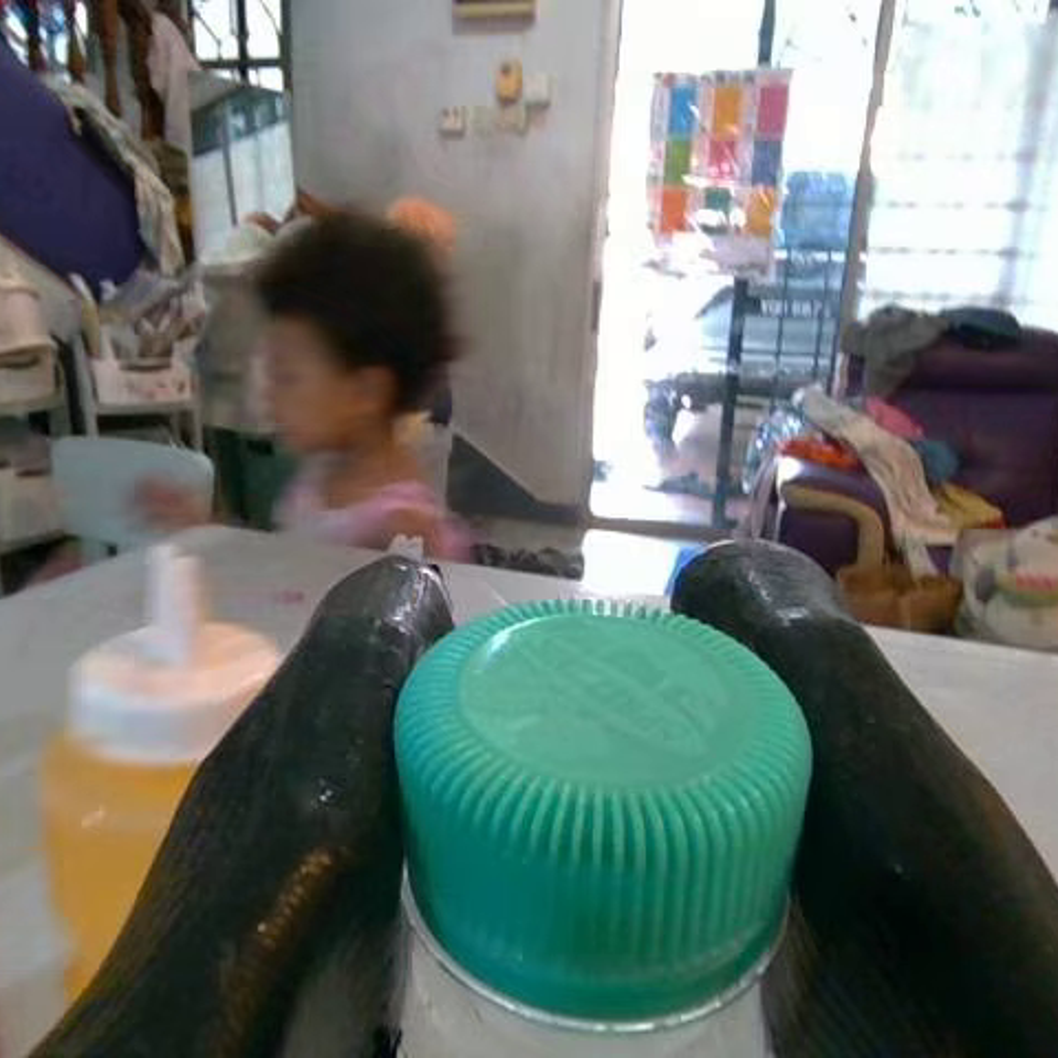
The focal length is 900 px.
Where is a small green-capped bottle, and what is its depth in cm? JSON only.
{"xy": [598, 838], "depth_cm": 5.6}
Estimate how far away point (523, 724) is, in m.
0.06
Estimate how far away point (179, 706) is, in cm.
15.9
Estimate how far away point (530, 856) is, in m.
0.06
